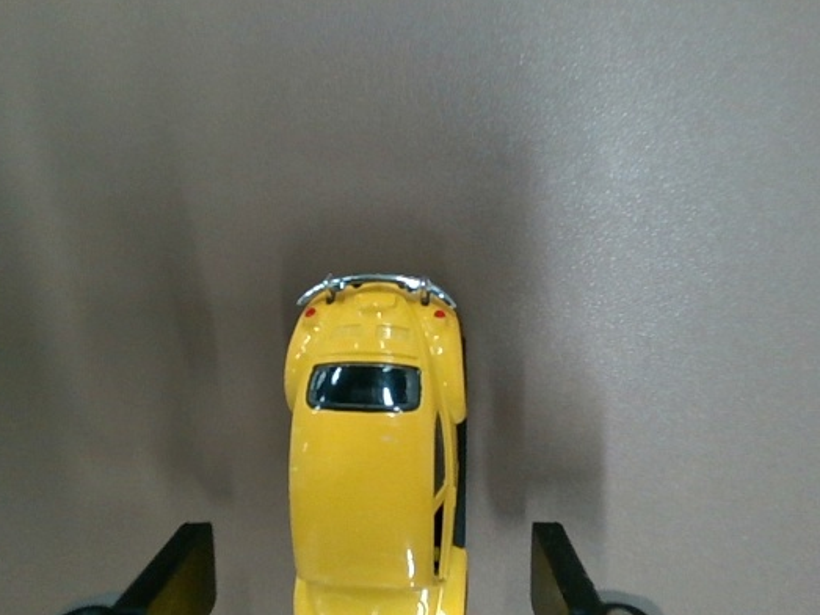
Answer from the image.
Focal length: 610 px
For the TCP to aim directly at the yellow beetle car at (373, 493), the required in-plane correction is 0.2 cm right and 2.3 cm up.
